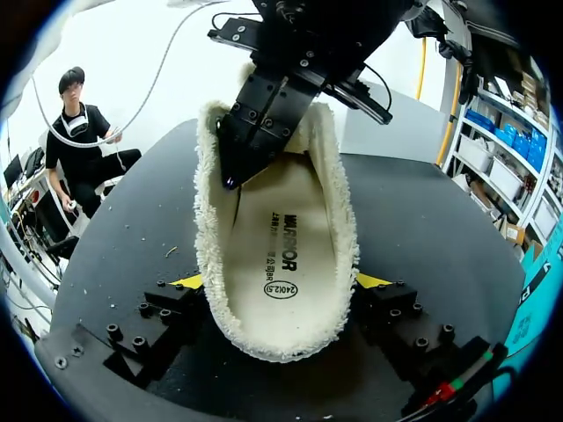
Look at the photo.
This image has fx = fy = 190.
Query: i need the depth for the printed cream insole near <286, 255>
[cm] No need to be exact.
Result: 11
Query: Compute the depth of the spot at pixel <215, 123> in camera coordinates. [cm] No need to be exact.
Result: 10
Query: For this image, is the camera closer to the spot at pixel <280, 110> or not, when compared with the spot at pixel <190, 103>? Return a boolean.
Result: true
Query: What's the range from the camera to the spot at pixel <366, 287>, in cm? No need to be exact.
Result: 8
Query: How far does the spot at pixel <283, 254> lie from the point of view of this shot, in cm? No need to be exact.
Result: 11
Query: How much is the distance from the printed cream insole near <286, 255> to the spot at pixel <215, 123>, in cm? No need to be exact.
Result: 9
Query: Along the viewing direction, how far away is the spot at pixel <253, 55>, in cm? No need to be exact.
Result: 8
